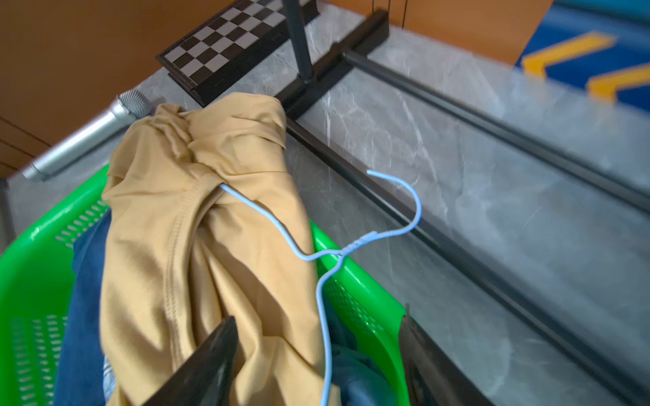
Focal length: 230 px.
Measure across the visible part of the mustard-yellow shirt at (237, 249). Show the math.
Actual size ≈ 15.3 cm
Endpoints: (106, 249), (313, 249)
Size in pixels = 313 - 106 = 207 px
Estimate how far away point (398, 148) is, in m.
0.33
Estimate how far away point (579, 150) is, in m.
0.29
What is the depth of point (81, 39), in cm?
43.9
